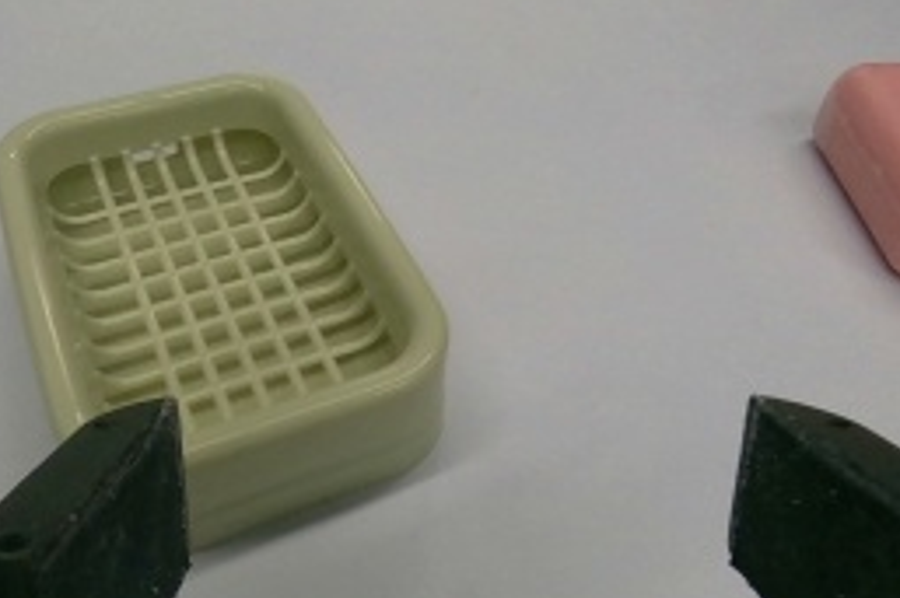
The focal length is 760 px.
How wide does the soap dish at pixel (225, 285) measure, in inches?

approx. 3.3 in

